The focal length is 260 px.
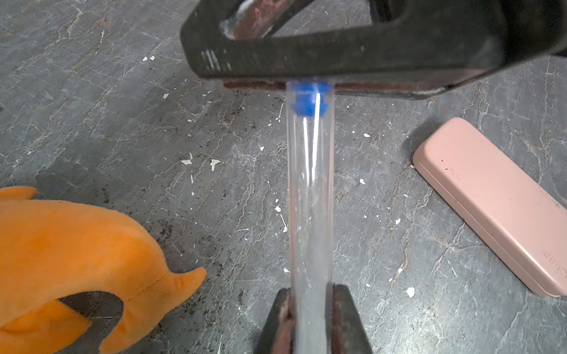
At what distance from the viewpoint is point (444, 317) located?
0.692ft

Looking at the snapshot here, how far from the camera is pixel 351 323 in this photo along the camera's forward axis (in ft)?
0.228

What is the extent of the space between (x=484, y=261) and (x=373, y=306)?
114 mm

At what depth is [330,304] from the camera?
8.1cm

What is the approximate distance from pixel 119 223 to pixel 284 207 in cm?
12.2

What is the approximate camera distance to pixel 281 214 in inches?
9.42

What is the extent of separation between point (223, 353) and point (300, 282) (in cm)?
15.5

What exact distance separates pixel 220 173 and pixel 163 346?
0.416ft

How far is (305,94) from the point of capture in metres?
0.075

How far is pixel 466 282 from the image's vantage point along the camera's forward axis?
0.220m

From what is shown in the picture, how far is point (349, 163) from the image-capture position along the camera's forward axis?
0.259 m

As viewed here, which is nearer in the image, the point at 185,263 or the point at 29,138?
the point at 185,263

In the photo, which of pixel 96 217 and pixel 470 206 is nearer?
pixel 96 217

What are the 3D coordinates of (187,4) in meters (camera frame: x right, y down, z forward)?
(-0.118, -0.203, 0.329)

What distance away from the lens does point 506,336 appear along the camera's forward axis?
0.206 metres

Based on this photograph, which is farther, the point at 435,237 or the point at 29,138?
the point at 29,138

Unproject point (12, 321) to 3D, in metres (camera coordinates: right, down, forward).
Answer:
(-0.158, 0.079, 0.181)

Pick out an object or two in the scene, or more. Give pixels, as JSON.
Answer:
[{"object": "clear test tube", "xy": [310, 197]}]
